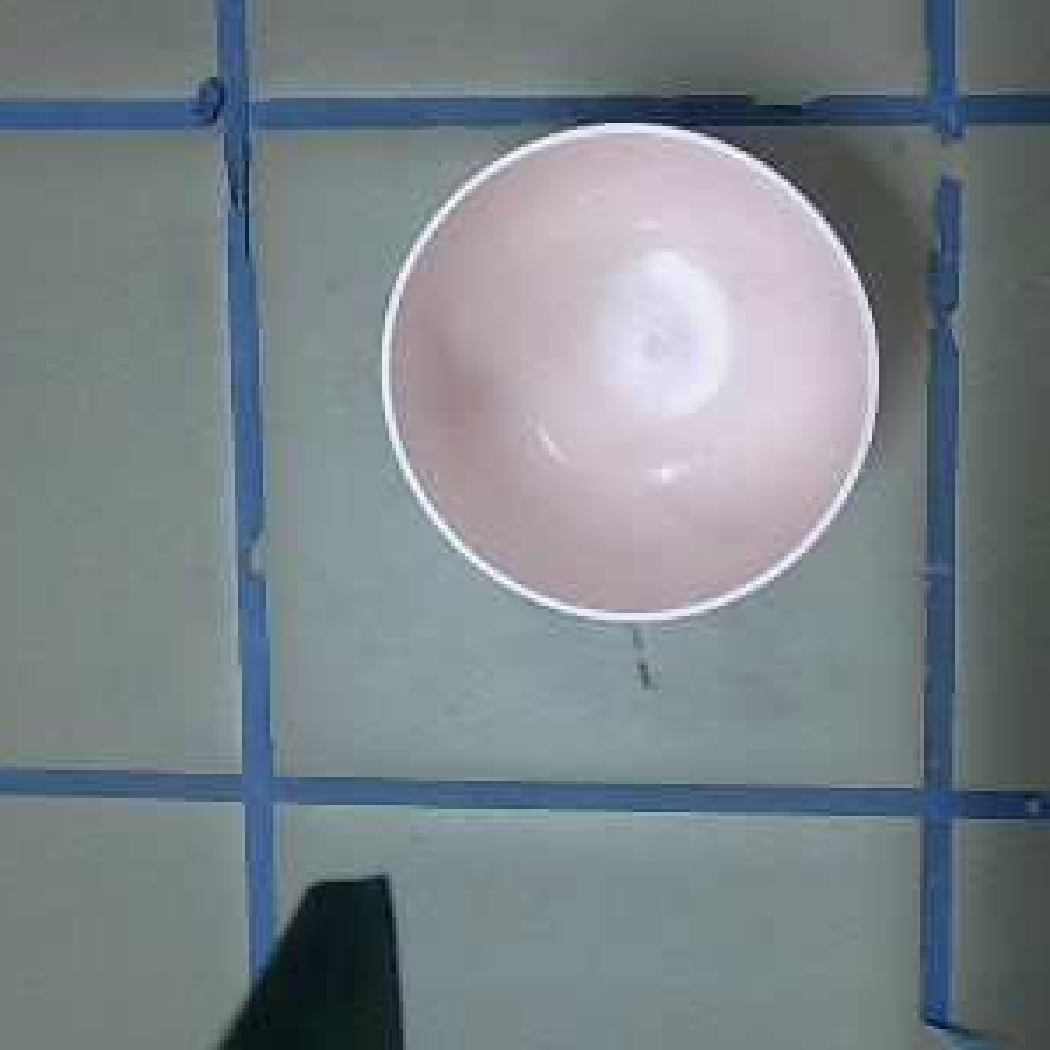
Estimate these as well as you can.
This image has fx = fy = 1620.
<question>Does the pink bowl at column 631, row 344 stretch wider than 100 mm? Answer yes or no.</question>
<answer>Yes.</answer>
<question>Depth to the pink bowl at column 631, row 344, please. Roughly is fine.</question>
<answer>In this image, the depth of the pink bowl at column 631, row 344 is roughly 54 cm.</answer>
